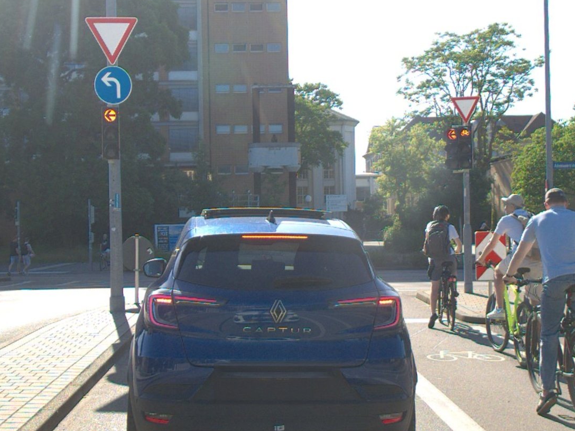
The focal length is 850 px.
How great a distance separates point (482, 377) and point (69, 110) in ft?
147

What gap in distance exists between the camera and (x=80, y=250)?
50.9 metres

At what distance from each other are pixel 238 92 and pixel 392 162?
15695mm

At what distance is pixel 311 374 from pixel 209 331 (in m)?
0.63

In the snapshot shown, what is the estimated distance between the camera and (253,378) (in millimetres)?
4853

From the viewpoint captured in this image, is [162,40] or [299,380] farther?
[162,40]

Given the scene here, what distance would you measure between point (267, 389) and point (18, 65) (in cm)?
4805

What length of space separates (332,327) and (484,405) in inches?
116

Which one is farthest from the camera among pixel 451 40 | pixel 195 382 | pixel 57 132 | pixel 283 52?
pixel 283 52

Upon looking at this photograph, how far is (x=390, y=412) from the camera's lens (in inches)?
195

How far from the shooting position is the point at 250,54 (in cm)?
7973

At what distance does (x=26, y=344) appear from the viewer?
986 centimetres

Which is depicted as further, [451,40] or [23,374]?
[451,40]

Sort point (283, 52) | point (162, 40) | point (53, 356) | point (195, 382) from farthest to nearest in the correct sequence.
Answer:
1. point (283, 52)
2. point (162, 40)
3. point (53, 356)
4. point (195, 382)

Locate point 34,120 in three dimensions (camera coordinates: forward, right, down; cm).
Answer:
(5064, -1511, -542)

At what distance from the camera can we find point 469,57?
6621 centimetres

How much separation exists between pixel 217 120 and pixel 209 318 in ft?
247

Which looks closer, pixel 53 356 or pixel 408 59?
pixel 53 356

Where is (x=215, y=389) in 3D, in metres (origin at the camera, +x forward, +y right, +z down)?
(4.84, -0.41, 0.94)

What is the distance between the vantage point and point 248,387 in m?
4.83

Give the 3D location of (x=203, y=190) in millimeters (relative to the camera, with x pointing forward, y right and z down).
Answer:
(41040, -4065, -1153)

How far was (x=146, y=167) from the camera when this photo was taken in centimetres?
6376

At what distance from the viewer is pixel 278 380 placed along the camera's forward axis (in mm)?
4899
